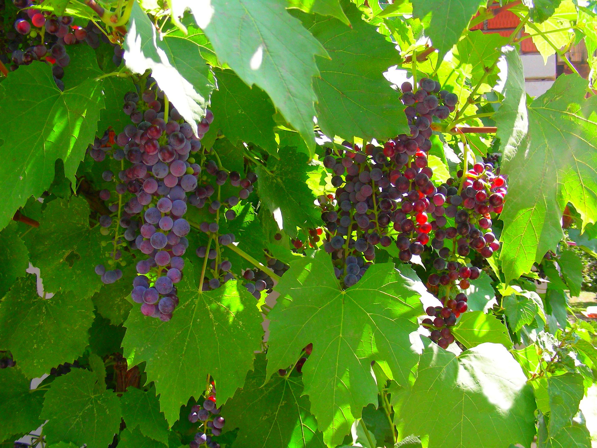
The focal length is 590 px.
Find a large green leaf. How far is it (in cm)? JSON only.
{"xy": [196, 342], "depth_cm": 47.2}
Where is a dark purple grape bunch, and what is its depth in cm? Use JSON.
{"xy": [158, 193], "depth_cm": 43.1}
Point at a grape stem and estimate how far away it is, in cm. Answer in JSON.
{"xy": [205, 265], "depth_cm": 49.8}
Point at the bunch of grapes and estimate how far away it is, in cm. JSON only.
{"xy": [412, 205], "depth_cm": 51.3}
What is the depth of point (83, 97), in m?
0.425
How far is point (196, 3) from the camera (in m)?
0.318
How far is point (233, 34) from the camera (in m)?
0.312
